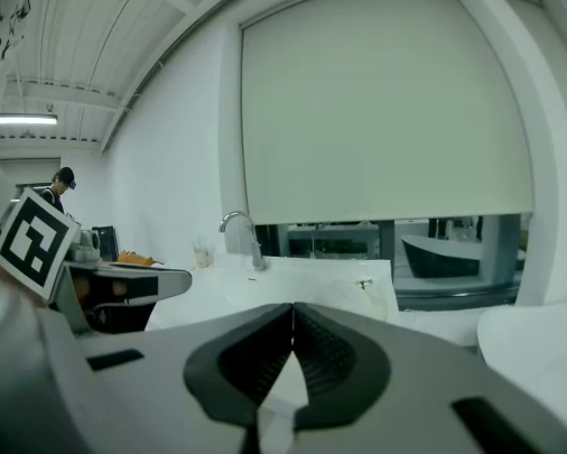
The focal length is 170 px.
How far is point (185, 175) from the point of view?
97.4cm

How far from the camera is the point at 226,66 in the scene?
2.602ft

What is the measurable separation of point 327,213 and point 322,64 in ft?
2.641

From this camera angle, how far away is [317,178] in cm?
78.4

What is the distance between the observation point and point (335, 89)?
65.9 centimetres

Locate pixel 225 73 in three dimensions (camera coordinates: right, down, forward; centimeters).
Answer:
(-37.7, -94.5, 79.8)

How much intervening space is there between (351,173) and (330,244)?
789 mm

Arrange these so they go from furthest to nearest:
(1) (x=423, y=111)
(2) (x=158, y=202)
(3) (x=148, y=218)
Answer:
(3) (x=148, y=218)
(2) (x=158, y=202)
(1) (x=423, y=111)

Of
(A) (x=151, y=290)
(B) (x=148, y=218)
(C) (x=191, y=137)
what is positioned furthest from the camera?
(B) (x=148, y=218)

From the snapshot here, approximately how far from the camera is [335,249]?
4.479 ft

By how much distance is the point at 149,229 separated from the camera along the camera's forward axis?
135.3 cm

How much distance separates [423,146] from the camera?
53.9 cm

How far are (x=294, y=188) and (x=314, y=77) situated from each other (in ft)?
2.014

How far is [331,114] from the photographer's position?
0.697 metres

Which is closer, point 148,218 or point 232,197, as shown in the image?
point 232,197

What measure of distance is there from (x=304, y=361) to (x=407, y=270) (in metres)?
1.682

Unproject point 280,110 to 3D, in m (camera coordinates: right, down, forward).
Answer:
(-0.023, -0.640, 0.812)

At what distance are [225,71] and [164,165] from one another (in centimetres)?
80.2

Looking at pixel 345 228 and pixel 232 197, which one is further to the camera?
pixel 345 228

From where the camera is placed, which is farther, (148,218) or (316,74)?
(148,218)

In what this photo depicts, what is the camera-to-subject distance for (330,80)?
0.660m

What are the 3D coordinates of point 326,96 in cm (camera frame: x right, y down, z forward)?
(20.7, -64.4, 68.7)

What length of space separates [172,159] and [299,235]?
118.4 centimetres
